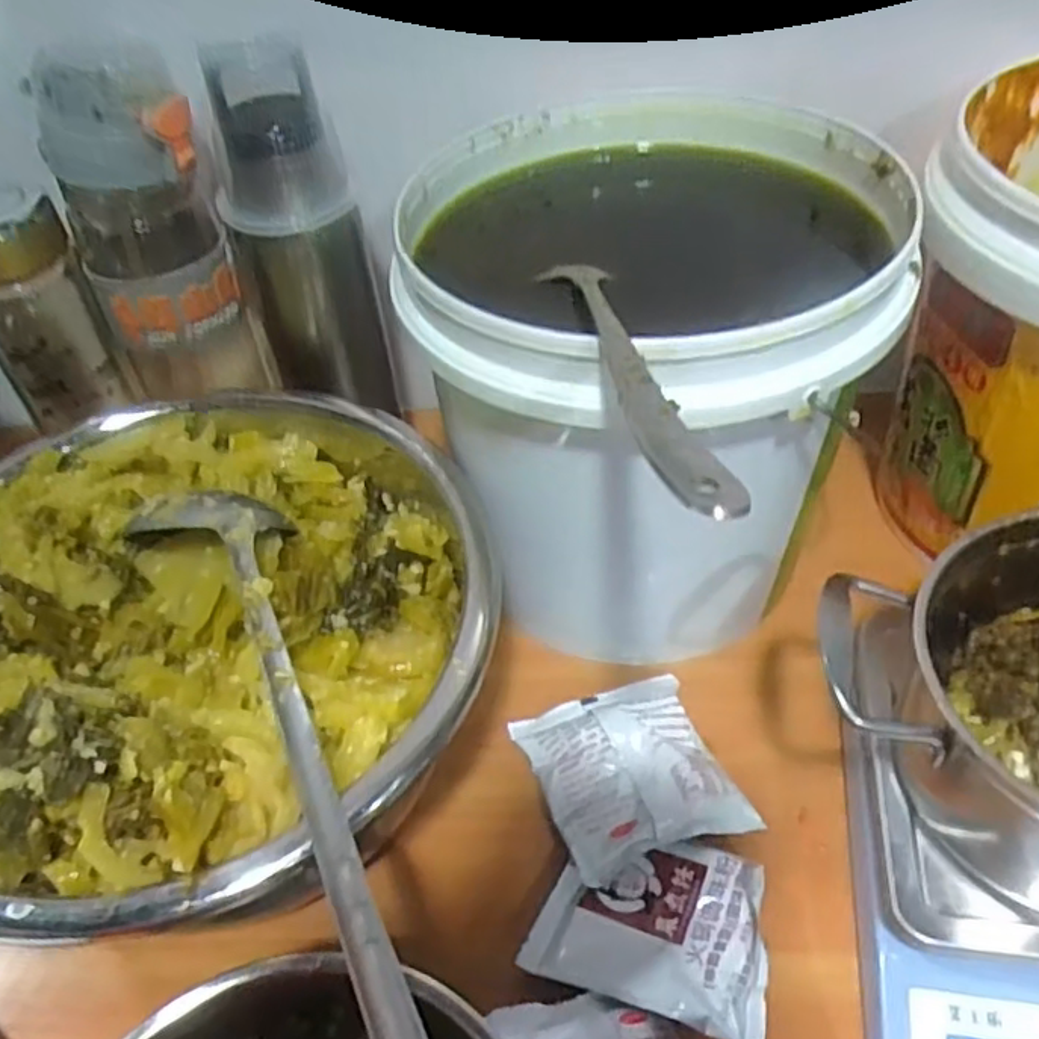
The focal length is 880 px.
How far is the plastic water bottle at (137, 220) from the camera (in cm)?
47.2
